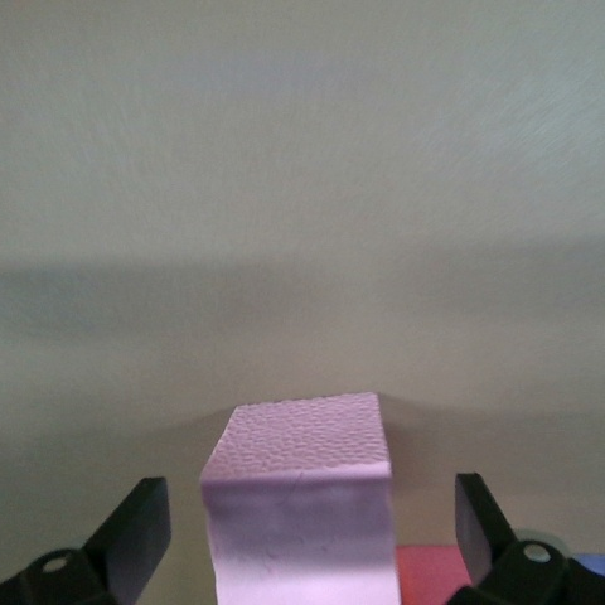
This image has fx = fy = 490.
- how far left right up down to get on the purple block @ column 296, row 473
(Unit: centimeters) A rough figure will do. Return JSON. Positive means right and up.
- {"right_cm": 0, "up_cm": 1}
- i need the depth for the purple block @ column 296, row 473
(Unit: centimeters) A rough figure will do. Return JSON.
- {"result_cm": 15}
